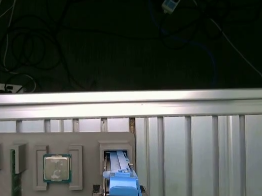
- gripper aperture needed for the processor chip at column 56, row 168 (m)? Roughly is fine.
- A gripper closing on the processor chip at column 56, row 168 needs an opening of about 0.04m.
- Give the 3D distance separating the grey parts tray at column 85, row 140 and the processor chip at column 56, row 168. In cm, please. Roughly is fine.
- The actual distance between the grey parts tray at column 85, row 140 and the processor chip at column 56, row 168 is close to 5cm.
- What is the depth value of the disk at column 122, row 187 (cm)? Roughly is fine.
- The distance from the camera to the disk at column 122, row 187 is 13cm.
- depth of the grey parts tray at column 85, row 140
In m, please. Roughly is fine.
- From the viewpoint of this photo, the grey parts tray at column 85, row 140 is 0.27m away.
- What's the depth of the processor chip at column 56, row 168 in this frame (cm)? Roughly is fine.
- Relative to the camera, the processor chip at column 56, row 168 sits at a depth of 26cm.
